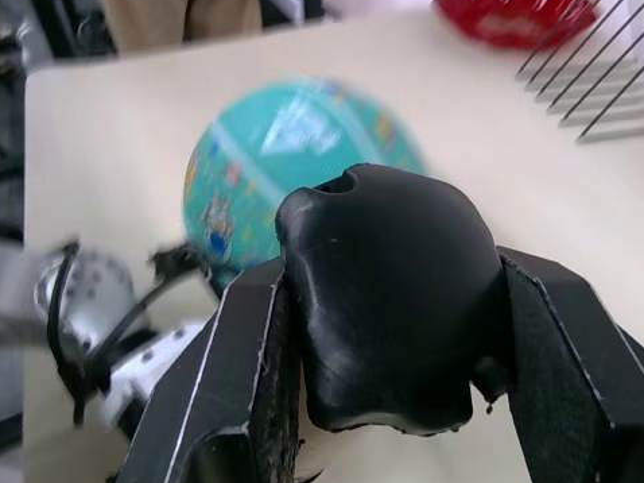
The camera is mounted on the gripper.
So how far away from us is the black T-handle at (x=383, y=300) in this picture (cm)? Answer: ~7.7cm
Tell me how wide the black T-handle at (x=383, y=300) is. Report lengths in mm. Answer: ~34mm
